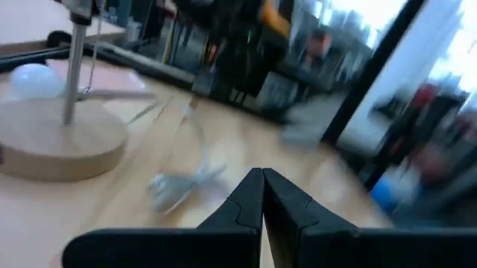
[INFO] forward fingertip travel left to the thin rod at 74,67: 172 mm
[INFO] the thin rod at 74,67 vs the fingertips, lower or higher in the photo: higher
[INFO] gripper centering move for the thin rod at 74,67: left 191 mm, up 37 mm
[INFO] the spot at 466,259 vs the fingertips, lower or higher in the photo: lower
